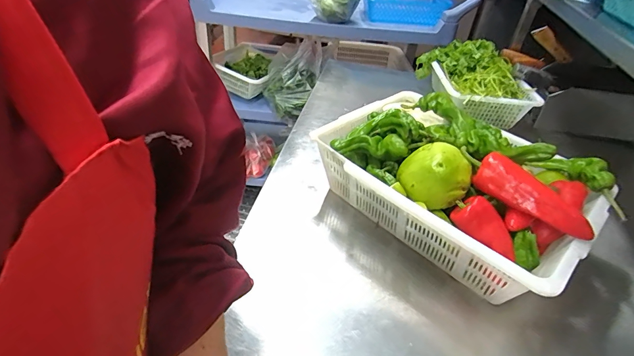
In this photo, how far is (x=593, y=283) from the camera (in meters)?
0.542

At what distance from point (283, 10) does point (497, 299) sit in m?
1.288

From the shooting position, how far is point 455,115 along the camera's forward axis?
23.37 inches

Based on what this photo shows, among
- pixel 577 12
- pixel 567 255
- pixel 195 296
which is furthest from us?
pixel 577 12

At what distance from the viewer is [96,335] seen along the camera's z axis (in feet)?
0.535

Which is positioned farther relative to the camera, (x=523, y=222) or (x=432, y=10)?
(x=432, y=10)

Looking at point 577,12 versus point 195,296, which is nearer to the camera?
point 195,296

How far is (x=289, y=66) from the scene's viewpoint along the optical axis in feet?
4.276

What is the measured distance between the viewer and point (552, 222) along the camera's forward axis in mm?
451

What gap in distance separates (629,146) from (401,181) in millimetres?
738

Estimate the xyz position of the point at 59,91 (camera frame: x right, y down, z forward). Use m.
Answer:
(-0.098, -0.033, 0.139)

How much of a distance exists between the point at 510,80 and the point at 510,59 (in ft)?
0.396

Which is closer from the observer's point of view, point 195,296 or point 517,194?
point 195,296

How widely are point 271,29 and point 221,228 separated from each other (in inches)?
51.15

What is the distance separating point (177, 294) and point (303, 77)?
1108 millimetres

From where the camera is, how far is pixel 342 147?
1.800 feet

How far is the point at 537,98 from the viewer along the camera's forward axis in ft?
2.788

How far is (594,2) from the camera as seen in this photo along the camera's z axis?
0.795m

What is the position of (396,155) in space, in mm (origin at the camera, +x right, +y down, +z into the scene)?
(117, -34, 542)

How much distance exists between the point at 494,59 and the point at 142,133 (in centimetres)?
103.6

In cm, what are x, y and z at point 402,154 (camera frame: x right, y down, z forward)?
(12.6, -3.5, 54.0)

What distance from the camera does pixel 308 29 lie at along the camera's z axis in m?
1.328

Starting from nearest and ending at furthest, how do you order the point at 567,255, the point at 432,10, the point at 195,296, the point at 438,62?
the point at 195,296, the point at 567,255, the point at 438,62, the point at 432,10
